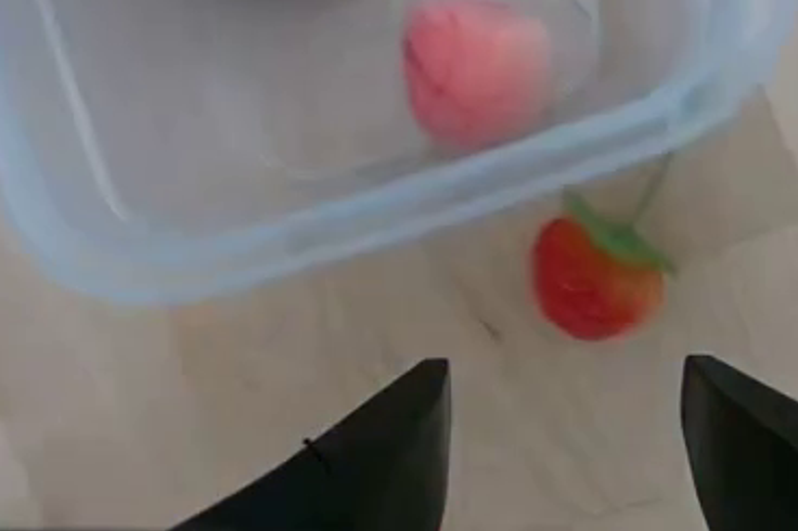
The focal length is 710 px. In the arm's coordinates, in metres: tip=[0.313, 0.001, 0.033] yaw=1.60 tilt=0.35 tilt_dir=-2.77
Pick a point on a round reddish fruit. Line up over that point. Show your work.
Round reddish fruit: at (597, 291)
Going straight down, the gripper lands at: (570, 347)
Gap right in the picture ≈ 0.005 m
Gap up in the picture ≈ 0.013 m
Picture right, in the arm's axes = (cos(yaw), sin(yaw)) = (cos(1.60), sin(1.60)) = (-0.029, 1.000)
Picture up, in the arm's axes = (-sin(yaw), cos(yaw)) = (-1.000, -0.029)
Move = gap right × picture right + gap up × picture up = 0.005 × (-0.029, 1.000) + 0.013 × (-1.000, -0.029) = (-0.013, 0.005) m
Target = tip + move = (0.313, 0.001) + (-0.013, 0.005) = (0.300, 0.006) m
Length of the move = √((-0.013)² + 0.005²) = 0.014 m
Lined up to begin with (within 0.02 m)? 0.014 < 0.02, so yes
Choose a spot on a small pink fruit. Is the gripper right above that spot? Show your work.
Small pink fruit: at (478, 48)
Going straight down, the gripper lands at: (570, 347)
Gap right in the picture ≈ -0.015 m
Gap up in the picture ≈ 0.054 m
Picture right, in the arm's axes = (cos(yaw), sin(yaw)) = (cos(1.60), sin(1.60)) = (-0.029, 1.000)
Picture up, in the arm's axes = (-sin(yaw), cos(yaw)) = (-1.000, -0.029)
Move = gap right × picture right + gap up × picture up = -0.015 × (-0.029, 1.000) + 0.054 × (-1.000, -0.029) = (-0.054, -0.017) m
Target = tip + move = (0.313, 0.001) + (-0.054, -0.017) = (0.259, -0.016) m
Length of the move = √((-0.054)² + (-0.017)²) = 0.057 m
Lined up (within 0.02 m)? 0.057 ≥ 0.02, so no
